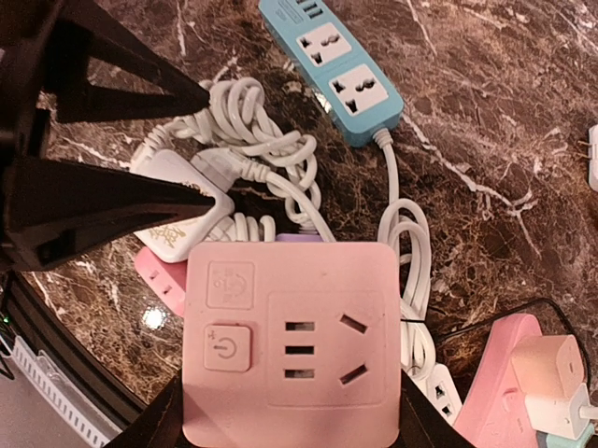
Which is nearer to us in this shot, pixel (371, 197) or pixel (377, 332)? pixel (377, 332)
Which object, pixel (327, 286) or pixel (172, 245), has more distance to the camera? pixel (172, 245)
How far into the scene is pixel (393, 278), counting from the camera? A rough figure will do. about 8 cm
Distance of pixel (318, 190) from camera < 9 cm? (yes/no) no
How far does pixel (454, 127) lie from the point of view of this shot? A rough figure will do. about 23 cm
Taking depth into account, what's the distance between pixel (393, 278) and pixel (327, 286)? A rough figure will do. about 2 cm
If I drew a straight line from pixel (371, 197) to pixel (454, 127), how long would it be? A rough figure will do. about 9 cm
